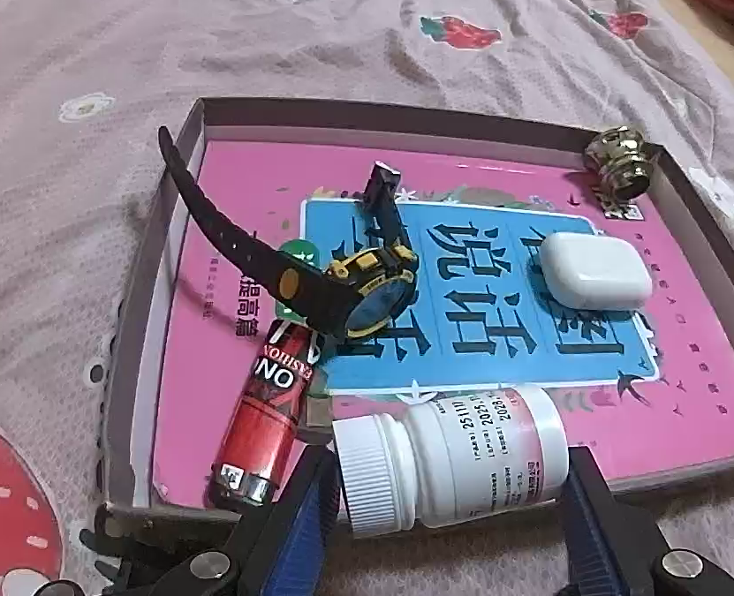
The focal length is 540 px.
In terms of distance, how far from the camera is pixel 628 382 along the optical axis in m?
0.233

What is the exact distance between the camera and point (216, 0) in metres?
0.409

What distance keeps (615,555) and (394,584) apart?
0.423 ft

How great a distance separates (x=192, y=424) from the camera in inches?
7.74

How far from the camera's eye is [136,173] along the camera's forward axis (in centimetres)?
27.7

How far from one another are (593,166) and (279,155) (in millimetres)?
194

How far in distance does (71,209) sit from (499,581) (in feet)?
0.865

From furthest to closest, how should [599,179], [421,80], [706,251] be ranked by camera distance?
[421,80] → [599,179] → [706,251]

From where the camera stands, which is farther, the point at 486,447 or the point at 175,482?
the point at 175,482

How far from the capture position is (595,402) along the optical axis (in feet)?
0.736

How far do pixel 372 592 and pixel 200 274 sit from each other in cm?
15.3

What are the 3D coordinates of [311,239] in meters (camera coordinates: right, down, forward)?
(-0.028, -0.028, 0.267)

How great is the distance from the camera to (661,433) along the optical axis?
0.216 meters

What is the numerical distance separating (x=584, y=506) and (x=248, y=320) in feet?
0.562

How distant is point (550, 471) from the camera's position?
0.326ft

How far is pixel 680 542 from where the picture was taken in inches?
7.47

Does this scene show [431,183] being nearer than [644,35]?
Yes

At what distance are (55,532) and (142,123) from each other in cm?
23.5

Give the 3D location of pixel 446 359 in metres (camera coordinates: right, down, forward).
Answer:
(0.034, 0.026, 0.230)

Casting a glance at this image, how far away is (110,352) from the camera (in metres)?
0.216

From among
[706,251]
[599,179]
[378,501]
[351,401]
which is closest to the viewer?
[378,501]

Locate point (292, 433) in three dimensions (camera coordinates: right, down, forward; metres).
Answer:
(-0.028, 0.048, 0.193)

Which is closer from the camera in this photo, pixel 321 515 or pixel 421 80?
pixel 321 515
